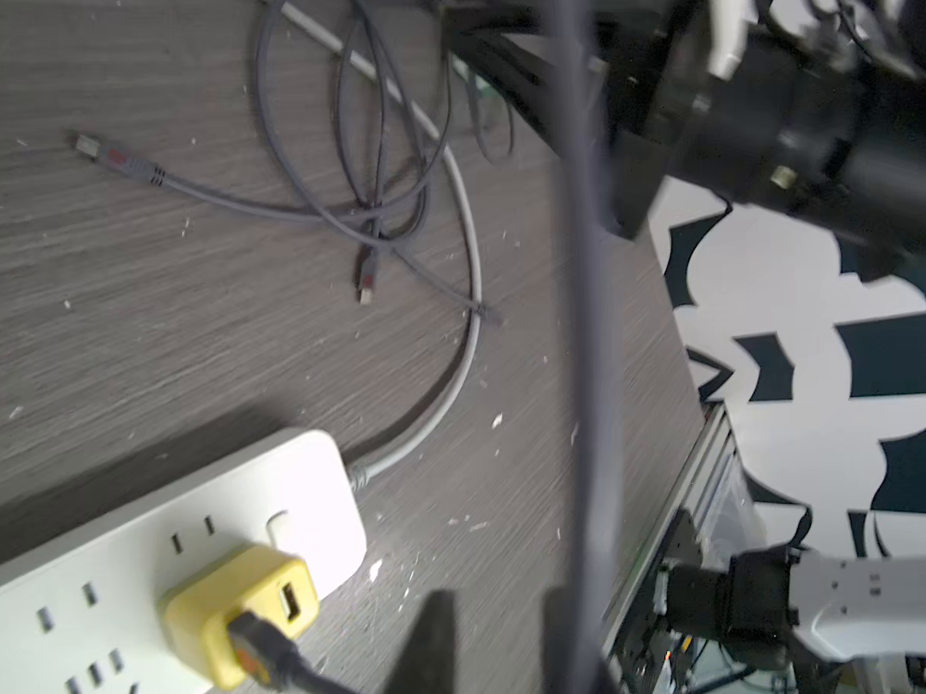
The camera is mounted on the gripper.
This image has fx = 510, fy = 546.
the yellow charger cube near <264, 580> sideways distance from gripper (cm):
left: 8
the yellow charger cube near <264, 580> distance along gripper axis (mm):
64
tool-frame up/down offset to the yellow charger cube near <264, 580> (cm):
down: 7
